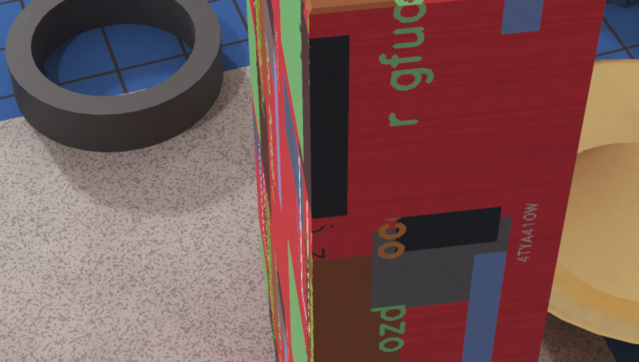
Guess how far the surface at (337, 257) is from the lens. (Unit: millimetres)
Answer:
326
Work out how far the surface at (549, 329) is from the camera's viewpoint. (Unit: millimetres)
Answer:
570
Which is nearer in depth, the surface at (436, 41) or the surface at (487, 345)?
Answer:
surface at (436, 41)
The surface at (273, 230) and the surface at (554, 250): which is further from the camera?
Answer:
surface at (273, 230)
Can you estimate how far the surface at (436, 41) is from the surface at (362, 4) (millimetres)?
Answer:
19
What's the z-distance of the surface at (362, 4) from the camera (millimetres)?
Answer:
271
